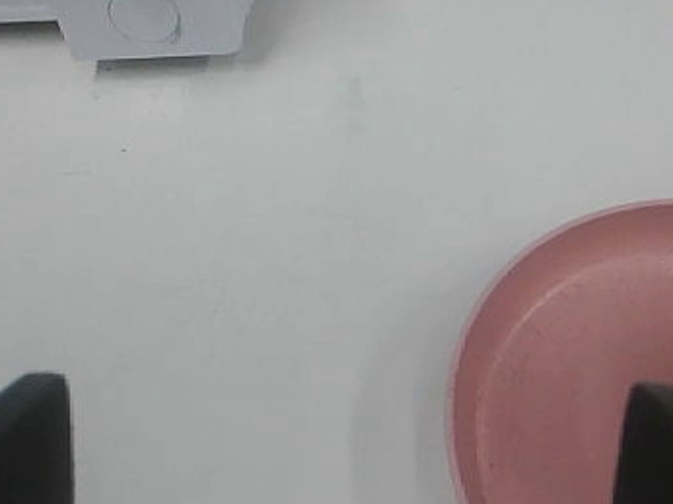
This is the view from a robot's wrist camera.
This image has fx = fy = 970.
Operator: Could you estimate how much farther the point at (646, 36) is from the camera than the point at (547, 471)?
Robot: 14.6 centimeters
Operator: I need to know which of the point at (366, 255) and the point at (382, 503) is farther from the camera.
Robot: The point at (366, 255)
Operator: So how far away from us is the point at (360, 308) in this picture?
Robot: 42.0 centimeters
